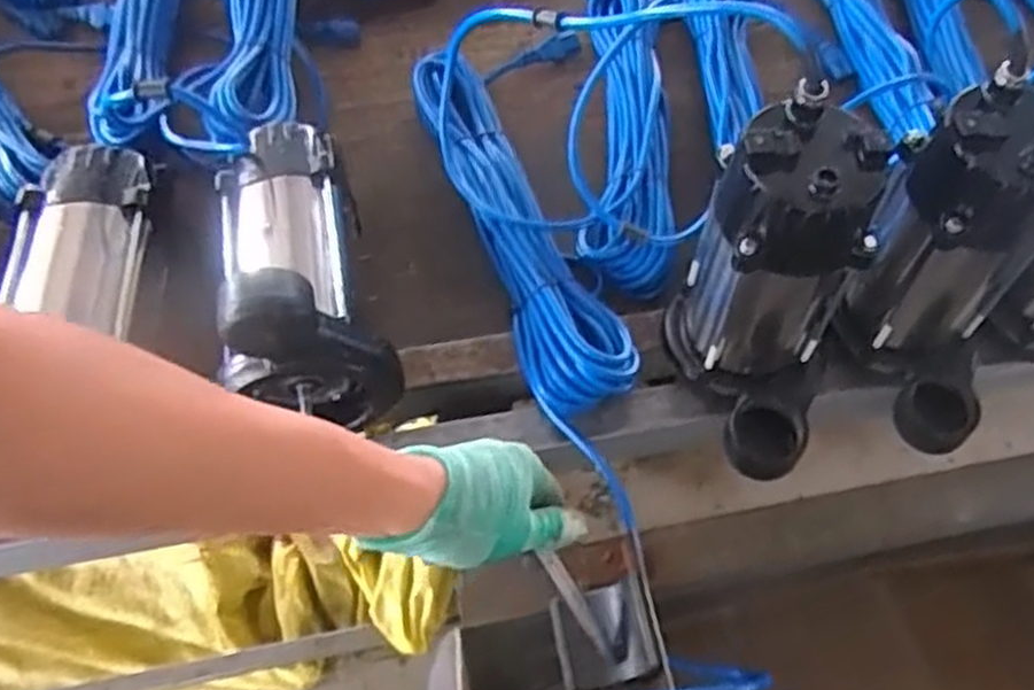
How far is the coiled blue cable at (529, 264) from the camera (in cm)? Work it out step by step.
Endpoints: (425, 56), (598, 403)
True size ≈ 31.1 cm
Size in the image = sqrt((598 - 425)^2 + (403 - 56)^2) = 388 px
Focal length ≈ 900 px
Distance from the camera = focal length * true size / size in the image = 900 * 31.1 / 388 = 72.1 cm
